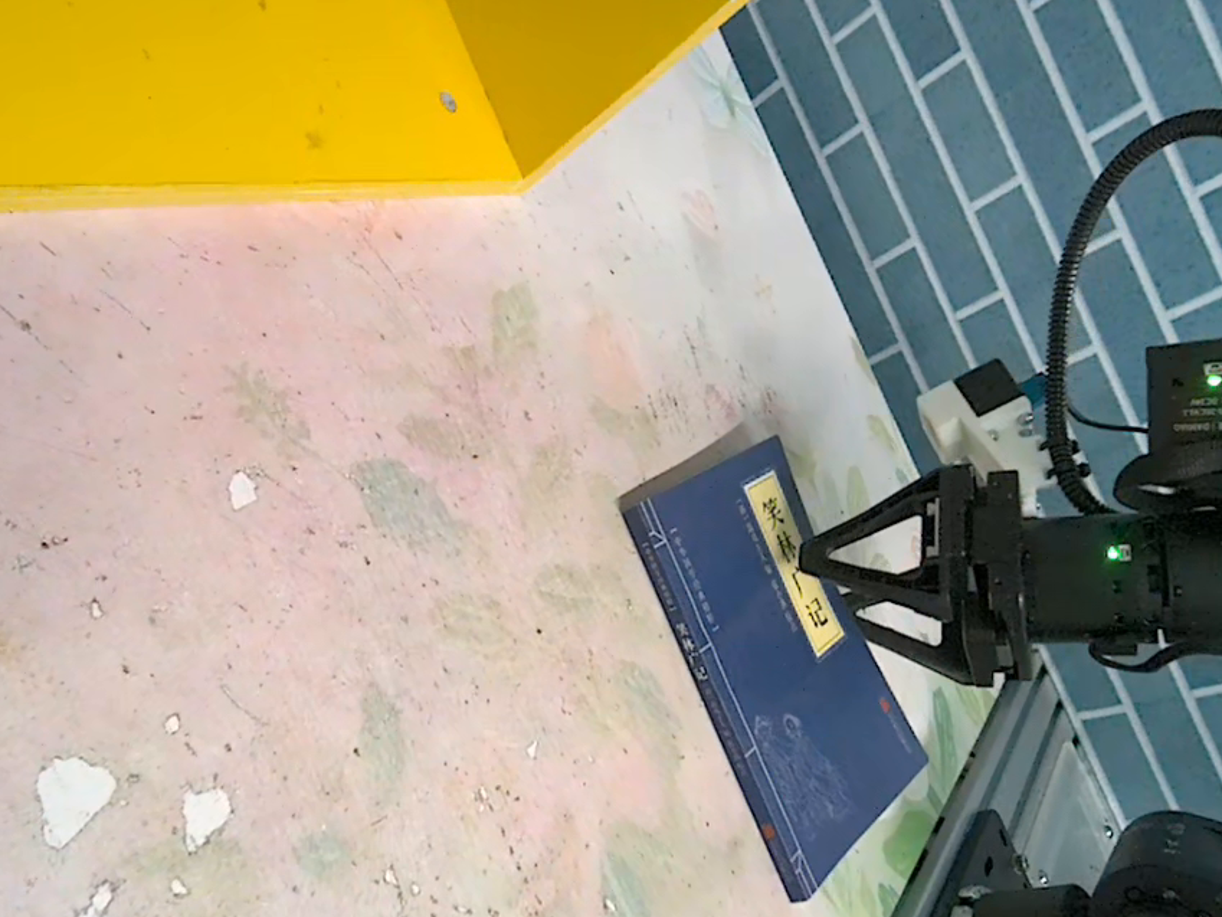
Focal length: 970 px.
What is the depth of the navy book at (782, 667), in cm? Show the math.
Real size: about 19.2 cm
Edges: (688, 464), (861, 836)
Apparent size = sqrt((861 - 688)^2 + (836 - 464)^2) = 410 px
Distance from the camera = focal length * real size / apparent size = 970 * 19.2 / 410 = 45.4 cm
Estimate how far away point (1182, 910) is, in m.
0.420
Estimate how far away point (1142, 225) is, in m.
0.652
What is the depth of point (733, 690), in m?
0.441
